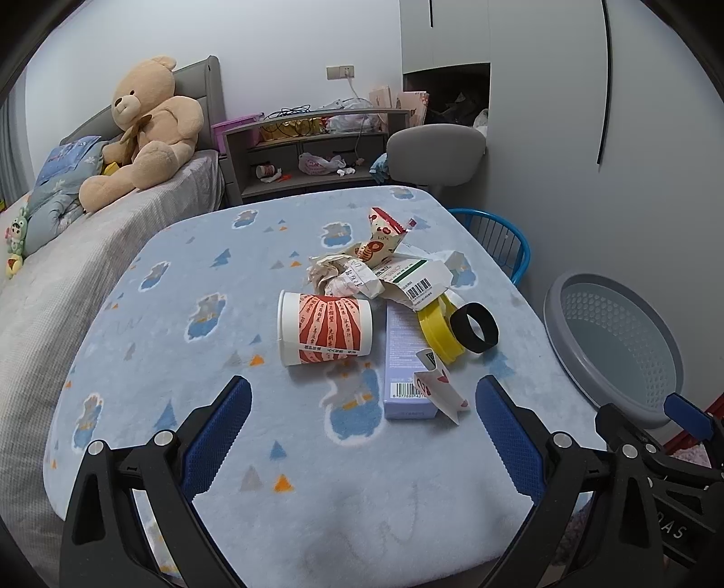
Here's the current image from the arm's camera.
In standard pixel coordinates, does the paper cup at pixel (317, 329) have a smaller x-coordinate than the yellow tape roll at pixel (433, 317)?
yes
To carry the yellow tape roll over to the paper cup, should the arm head toward the right side of the frame?
no
